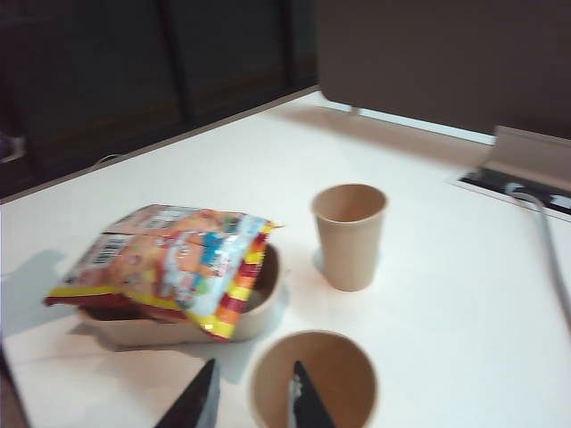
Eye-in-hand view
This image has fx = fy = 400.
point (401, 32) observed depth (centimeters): 69
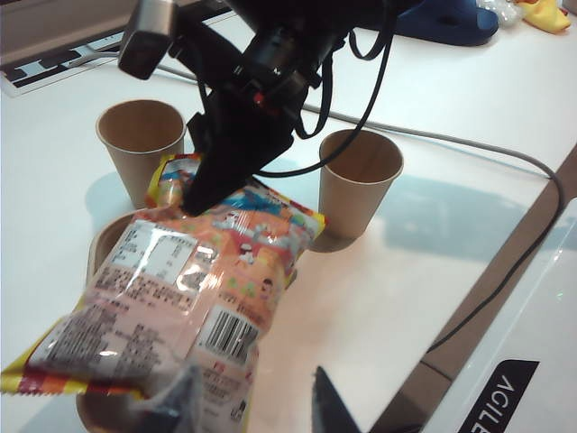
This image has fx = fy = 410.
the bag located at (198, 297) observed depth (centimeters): 23
